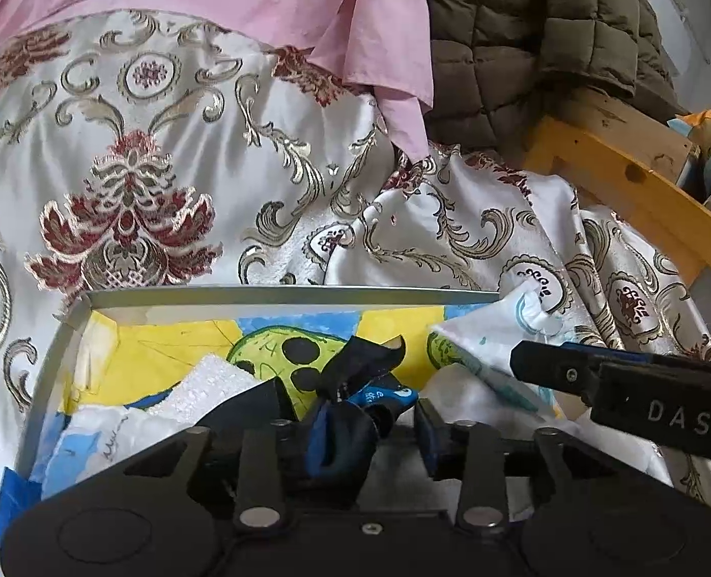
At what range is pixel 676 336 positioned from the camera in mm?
255

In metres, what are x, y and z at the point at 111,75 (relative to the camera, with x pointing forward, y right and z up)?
(0.271, -0.239, 0.212)

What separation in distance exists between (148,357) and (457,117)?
507mm

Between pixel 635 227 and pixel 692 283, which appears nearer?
pixel 692 283

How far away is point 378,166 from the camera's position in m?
0.433

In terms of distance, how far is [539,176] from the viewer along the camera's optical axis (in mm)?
418

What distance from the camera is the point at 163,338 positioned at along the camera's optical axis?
0.237 m

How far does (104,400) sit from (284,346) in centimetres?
12.9

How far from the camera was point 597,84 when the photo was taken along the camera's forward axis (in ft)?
1.235

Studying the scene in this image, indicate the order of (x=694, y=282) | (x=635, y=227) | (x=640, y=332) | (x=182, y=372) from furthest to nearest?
1. (x=635, y=227)
2. (x=694, y=282)
3. (x=640, y=332)
4. (x=182, y=372)

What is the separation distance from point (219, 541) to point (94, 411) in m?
0.152

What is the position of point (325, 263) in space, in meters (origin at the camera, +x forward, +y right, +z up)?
(0.327, -0.025, 0.022)

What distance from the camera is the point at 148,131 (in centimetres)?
27.8

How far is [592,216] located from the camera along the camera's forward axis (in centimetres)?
33.8

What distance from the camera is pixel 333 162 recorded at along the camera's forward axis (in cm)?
36.9

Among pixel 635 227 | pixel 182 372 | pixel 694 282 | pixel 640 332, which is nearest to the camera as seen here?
pixel 182 372

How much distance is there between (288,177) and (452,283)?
18.4cm

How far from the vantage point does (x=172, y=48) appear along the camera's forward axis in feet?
1.034

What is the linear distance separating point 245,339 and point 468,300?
17.8 cm

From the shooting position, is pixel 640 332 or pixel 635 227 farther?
pixel 635 227

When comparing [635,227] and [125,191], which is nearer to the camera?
[125,191]

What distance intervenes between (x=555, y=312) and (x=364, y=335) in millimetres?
166

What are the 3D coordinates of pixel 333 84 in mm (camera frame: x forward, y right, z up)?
(421, -29, 252)
